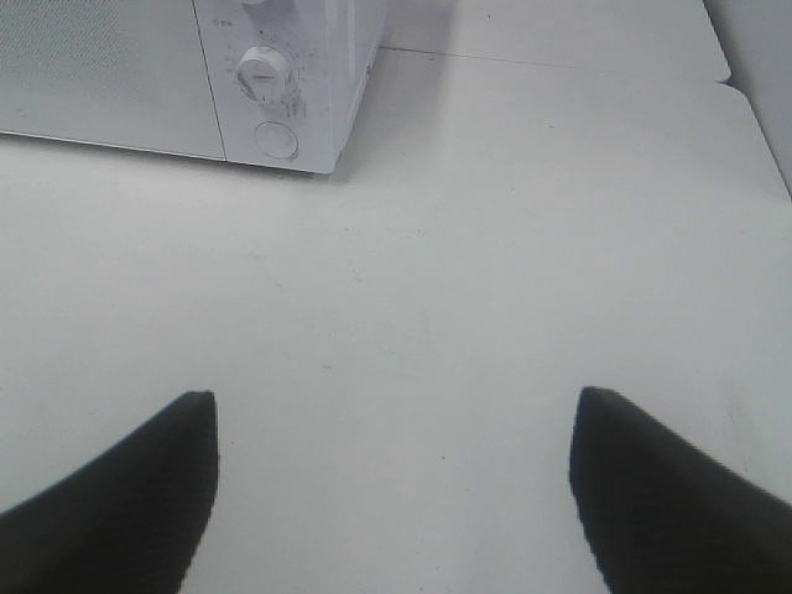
<question>I'd like to know the width of the round button at pixel (276, 139). Reply in plain English.</question>
<answer>Close to 34 millimeters.</answer>
<question>In this picture, how far from the camera is the round button at pixel (276, 139)? Reply in plain English.</question>
<answer>It's 501 millimeters away.</answer>
<question>Tell me the distance from the camera to the microwave. Reply in plain English.</question>
<answer>It's 446 millimeters away.</answer>
